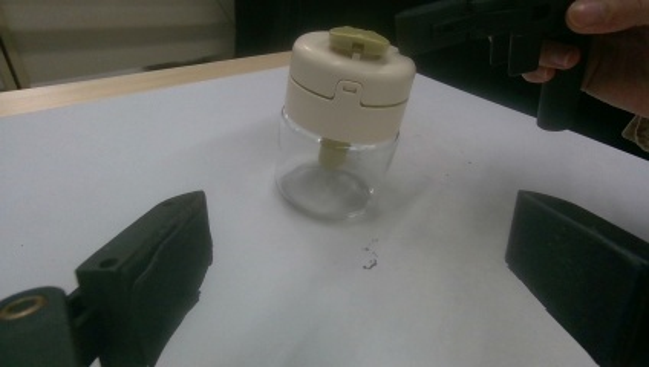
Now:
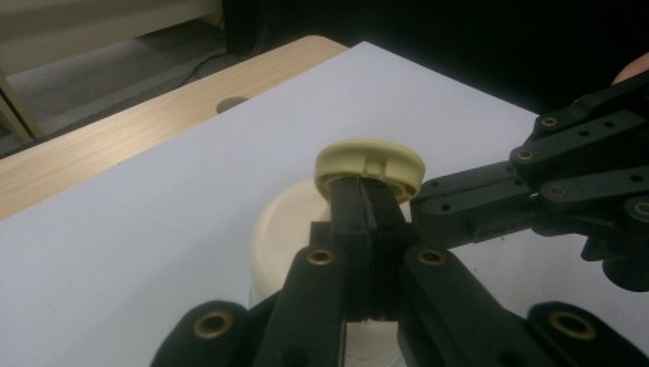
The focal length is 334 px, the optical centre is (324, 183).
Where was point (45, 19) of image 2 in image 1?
[76, 39]
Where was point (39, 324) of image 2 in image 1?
[103, 159]
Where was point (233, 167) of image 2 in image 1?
[254, 101]
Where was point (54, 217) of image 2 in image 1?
[112, 109]
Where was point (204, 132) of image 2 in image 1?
[231, 81]
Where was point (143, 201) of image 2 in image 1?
[182, 109]
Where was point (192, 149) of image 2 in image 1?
[221, 88]
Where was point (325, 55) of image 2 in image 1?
hidden
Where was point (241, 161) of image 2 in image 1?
[260, 99]
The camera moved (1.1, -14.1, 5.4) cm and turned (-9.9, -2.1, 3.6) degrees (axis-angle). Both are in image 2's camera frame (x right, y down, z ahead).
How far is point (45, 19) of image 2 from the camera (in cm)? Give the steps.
In image 1: (76, 39)
Lens distortion: small
Corrected for the turn = (76, 39) rotated by (9.9, 2.1, -3.6) degrees = (62, -13)
Shift in y = -13 - 19 = -32 px
Pixels from centre = -13 - 183 = -196 px
Depth = (focal length * move down - pixels from centre * move ahead) / shift = (334 * (-14.1) - (-196) * 5.4) / (-32) = (-4709.4 - (-1058.4)) / (-32) = -3651 / (-32) = 114.1 cm
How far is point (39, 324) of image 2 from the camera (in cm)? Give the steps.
In image 1: (103, 159)
Lens distortion: small
Corrected for the turn = (103, 159) rotated by (9.9, 2.1, -3.6) degrees = (112, 115)
Shift in y = 115 - 324 = -209 px
Pixels from centre = 115 - 183 = -68 px
Depth = (focal length * move down - pixels from centre * move ahead) / shift = (334 * (-14.1) - (-68) * 5.4) / (-209) = (-4709.4 - (-367.2)) / (-209) = -4342.2 / (-209) = 20.8 cm
